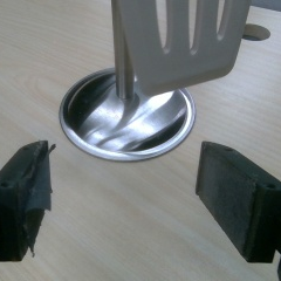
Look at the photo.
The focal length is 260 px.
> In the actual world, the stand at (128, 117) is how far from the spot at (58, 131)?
76 millimeters
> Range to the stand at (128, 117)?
271 millimeters
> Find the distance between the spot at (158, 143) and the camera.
256 millimeters
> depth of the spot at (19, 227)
65 millimeters
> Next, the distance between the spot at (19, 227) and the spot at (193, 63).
122 millimeters
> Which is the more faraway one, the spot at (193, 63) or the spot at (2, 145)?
The spot at (2, 145)
